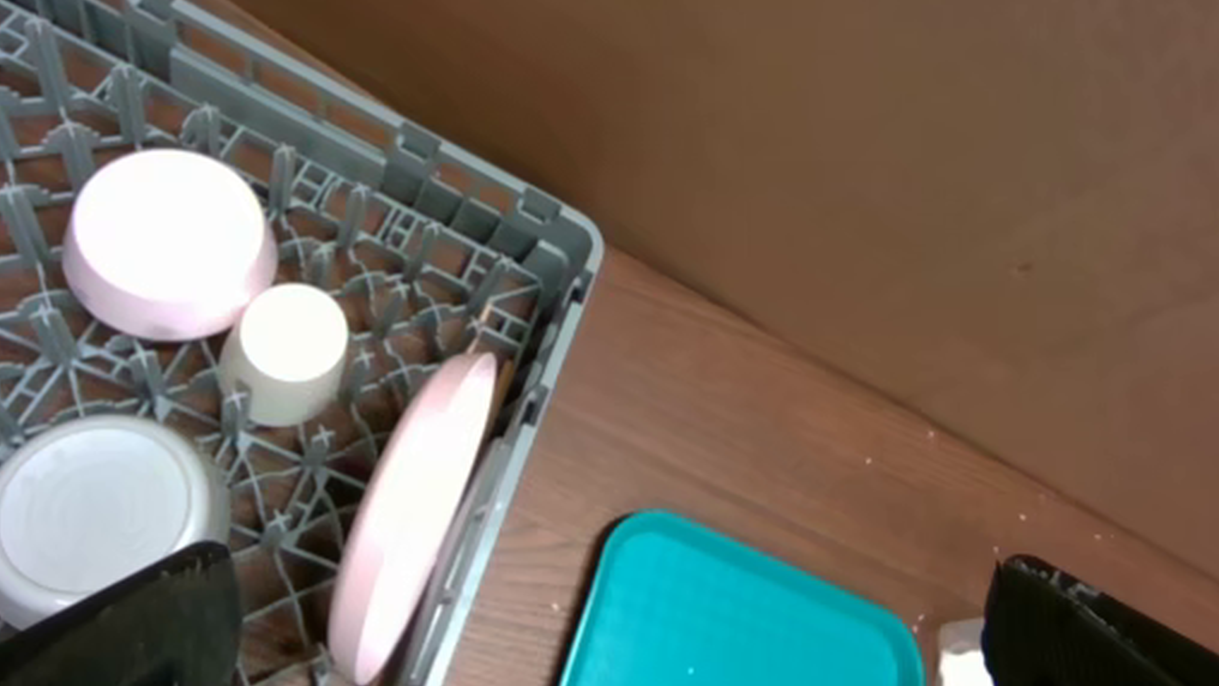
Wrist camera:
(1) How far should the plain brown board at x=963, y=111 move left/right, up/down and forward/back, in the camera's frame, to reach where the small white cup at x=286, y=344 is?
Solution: 0.382 metres to the left; 0.133 metres down; 0.014 metres back.
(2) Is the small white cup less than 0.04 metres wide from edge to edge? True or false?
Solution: False.
